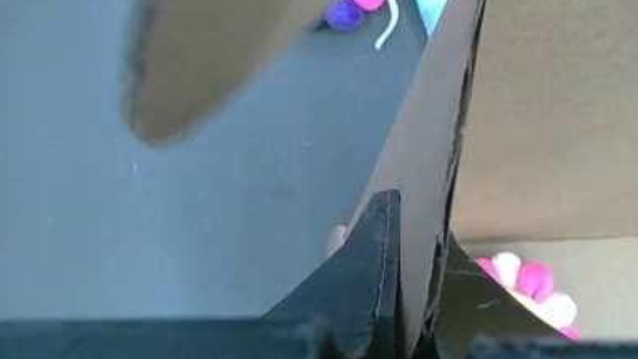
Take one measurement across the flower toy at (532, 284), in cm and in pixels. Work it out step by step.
Real span ~ 4.5 cm
Edges: (498, 254), (574, 320)
Apparent span = sqrt((574 - 498)**2 + (320 - 254)**2) = 101 px
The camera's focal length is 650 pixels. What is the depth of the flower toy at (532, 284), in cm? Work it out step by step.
Distance = focal length * real span / apparent span = 650 * 4.5 / 101 = 29.0 cm
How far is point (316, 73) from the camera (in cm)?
31.8
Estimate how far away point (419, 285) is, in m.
0.091
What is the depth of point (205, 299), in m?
0.279
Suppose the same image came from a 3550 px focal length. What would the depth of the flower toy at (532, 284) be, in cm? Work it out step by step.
Distance = focal length * real span / apparent span = 3550 * 4.5 / 101 = 158.2 cm
